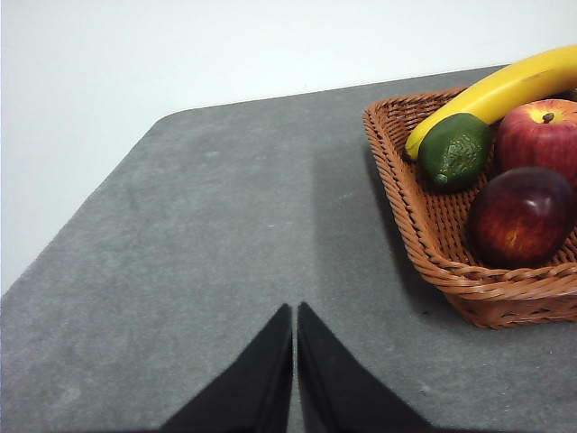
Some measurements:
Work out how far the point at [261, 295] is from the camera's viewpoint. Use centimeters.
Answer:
30.0cm.
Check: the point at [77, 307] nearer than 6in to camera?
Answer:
Nope.
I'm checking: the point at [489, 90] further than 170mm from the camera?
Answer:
Yep.
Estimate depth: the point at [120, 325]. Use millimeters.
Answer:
296mm.
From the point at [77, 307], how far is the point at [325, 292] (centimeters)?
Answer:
19.3cm.
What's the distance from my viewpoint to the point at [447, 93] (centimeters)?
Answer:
42.7cm.
